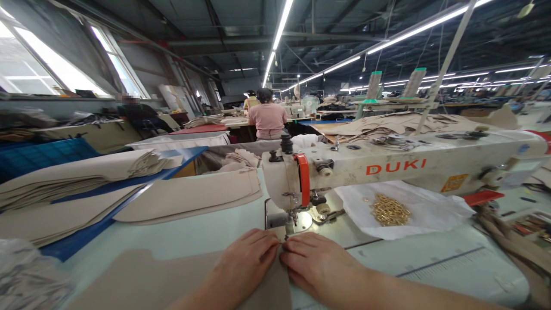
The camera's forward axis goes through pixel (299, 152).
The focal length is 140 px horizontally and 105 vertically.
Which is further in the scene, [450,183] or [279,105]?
[279,105]

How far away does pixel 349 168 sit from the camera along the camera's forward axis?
203 millimetres

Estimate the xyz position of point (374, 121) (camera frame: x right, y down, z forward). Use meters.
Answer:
(0.525, -0.290, 0.968)

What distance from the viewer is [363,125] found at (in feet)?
3.25

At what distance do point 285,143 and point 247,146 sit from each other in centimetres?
84.3

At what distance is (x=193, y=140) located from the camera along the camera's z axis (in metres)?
1.22

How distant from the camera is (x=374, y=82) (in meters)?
0.48

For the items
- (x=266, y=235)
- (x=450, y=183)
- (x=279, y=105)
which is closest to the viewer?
(x=266, y=235)

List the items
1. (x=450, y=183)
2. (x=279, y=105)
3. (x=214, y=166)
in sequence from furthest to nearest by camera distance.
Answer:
(x=279, y=105)
(x=214, y=166)
(x=450, y=183)

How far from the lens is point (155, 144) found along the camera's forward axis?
116.5cm

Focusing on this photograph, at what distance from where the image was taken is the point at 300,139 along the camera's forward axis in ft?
3.43

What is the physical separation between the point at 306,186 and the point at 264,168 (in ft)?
0.21

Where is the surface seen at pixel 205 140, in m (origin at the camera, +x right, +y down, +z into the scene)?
(-0.815, -0.143, 1.201)

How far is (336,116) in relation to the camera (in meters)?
1.96

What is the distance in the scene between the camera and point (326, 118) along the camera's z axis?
196.4cm

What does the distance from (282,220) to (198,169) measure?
2.987 feet

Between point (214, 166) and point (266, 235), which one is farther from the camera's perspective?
point (214, 166)

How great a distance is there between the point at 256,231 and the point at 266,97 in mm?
1585

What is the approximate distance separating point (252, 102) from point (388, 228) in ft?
9.35

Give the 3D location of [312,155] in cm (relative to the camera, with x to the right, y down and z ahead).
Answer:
(1.9, 0.6, 20.5)

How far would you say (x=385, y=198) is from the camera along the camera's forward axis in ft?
1.17

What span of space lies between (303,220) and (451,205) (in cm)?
27.8
